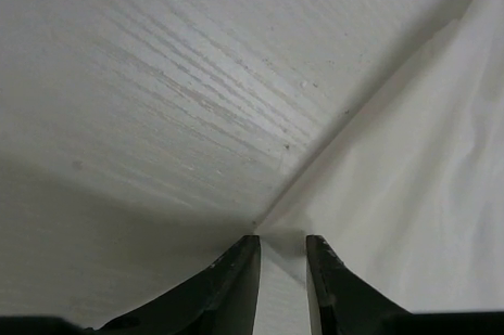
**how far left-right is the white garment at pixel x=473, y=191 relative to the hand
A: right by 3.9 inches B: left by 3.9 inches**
A

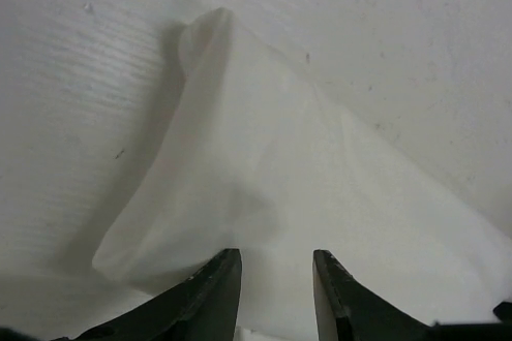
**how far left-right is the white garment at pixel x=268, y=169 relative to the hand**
left by 0.1 inches

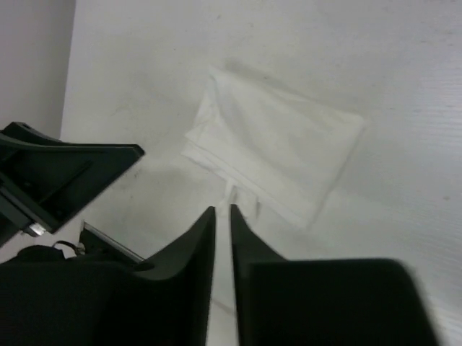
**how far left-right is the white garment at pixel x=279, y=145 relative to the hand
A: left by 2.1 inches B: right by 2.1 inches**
B

